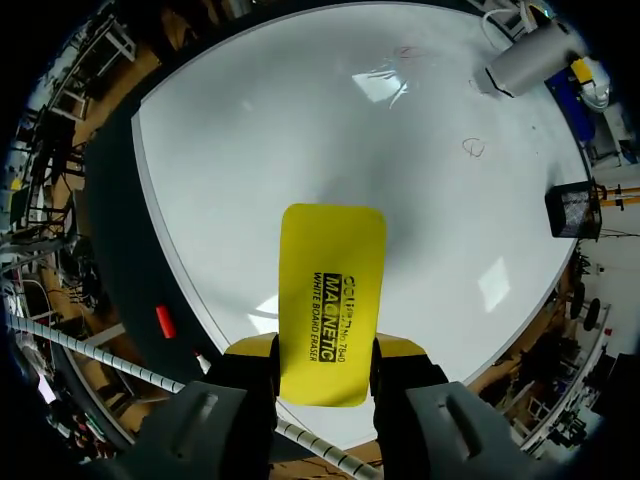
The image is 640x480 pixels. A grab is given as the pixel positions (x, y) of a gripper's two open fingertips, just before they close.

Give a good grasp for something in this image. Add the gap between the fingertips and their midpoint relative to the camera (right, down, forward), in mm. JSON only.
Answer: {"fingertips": [[153, 287], [180, 351]], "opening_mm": 81, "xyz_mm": [-183, 88, 179]}

